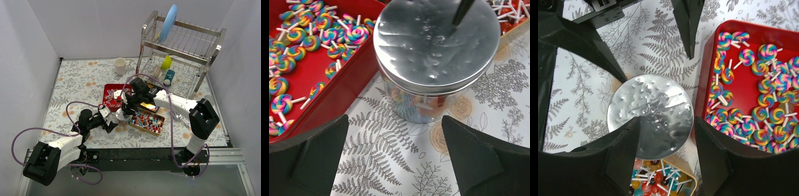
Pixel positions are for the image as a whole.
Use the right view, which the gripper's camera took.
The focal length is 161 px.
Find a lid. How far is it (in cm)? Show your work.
Pixel: (650, 118)
Edges: (621, 85), (682, 145)
Span in the image = √((682 - 621)² + (145 - 85)²) = 86 px
True span ≈ 8.3 cm
Depth = focal length · true span / span in the image = 161 · 8.3 / 86 = 15.5 cm
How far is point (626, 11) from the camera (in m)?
0.260
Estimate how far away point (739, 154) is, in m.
0.061
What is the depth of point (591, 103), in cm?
25.5
